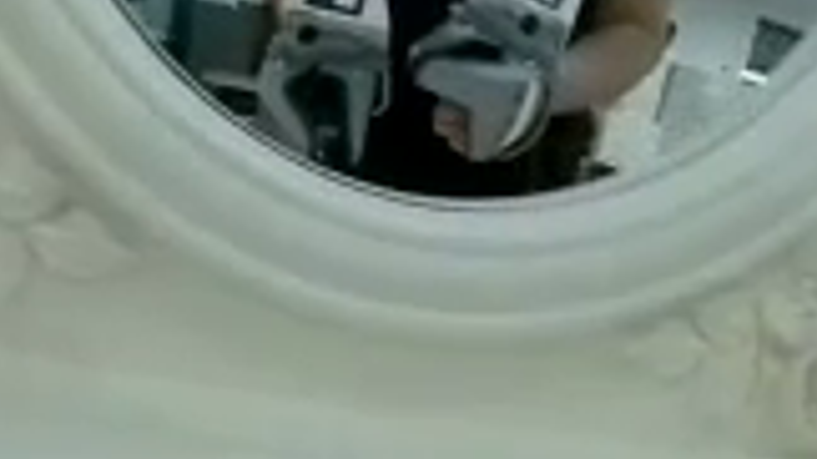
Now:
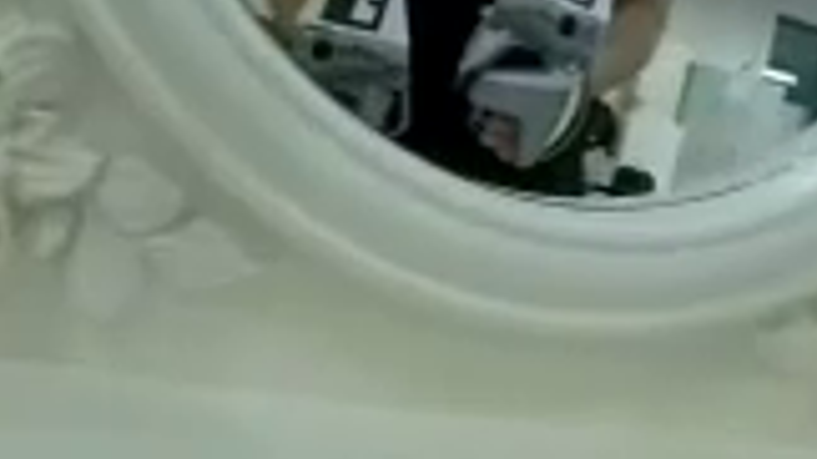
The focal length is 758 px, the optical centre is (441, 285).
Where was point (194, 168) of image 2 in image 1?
[65, 163]
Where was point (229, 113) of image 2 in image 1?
[96, 112]
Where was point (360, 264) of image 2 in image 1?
[220, 257]
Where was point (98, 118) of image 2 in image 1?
out of view
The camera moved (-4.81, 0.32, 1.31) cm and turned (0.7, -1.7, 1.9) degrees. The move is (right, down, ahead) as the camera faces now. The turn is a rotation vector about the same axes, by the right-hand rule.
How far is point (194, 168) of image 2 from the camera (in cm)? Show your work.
In image 1: (65, 163)
Lens distortion: too large to triangulate
Estimated depth: about 26.8 cm
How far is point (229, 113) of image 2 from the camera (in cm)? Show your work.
In image 1: (96, 112)
Lens distortion: too large to triangulate
Estimated depth: about 25.6 cm
